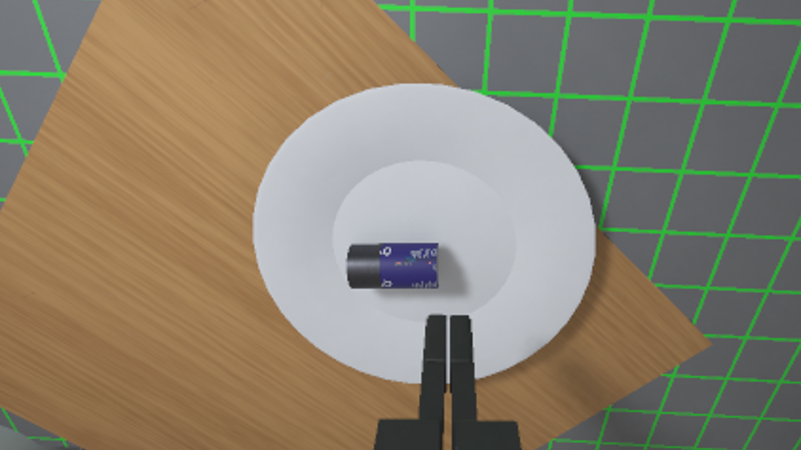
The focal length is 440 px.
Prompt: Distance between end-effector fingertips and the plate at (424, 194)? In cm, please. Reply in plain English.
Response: From the end effector fingertips to the plate at (424, 194) it is 9.0 cm.

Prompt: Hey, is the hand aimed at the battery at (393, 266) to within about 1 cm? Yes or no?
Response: no

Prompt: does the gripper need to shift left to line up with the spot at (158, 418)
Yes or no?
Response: yes

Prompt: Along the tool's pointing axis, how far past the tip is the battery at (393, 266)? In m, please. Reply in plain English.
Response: The remaining forward travel before the fingers are even with the battery at (393, 266) is 0.061 m.

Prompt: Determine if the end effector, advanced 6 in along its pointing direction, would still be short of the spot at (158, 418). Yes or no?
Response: no

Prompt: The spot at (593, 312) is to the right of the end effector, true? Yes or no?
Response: yes

